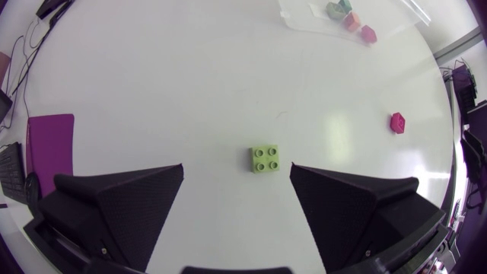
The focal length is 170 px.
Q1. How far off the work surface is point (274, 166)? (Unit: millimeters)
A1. Approx. 20 mm

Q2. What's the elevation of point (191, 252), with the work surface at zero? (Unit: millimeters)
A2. Approx. 0 mm

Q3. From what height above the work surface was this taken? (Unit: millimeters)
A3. Approx. 217 mm

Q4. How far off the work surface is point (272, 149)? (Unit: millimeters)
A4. Approx. 20 mm

